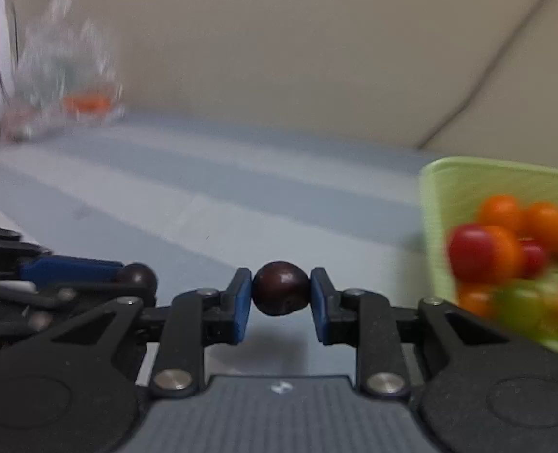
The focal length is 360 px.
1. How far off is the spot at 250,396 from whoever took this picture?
Close to 2.2 inches.
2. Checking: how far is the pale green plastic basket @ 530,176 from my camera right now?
8.5 inches, roughly.
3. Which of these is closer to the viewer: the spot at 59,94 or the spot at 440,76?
The spot at 440,76 is closer.
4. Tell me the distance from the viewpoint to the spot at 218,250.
Its depth is about 9.8 inches.
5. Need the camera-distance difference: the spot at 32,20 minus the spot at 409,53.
Roughly 8.7 inches farther from the camera.
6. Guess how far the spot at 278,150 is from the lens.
I'd say 15.4 inches.
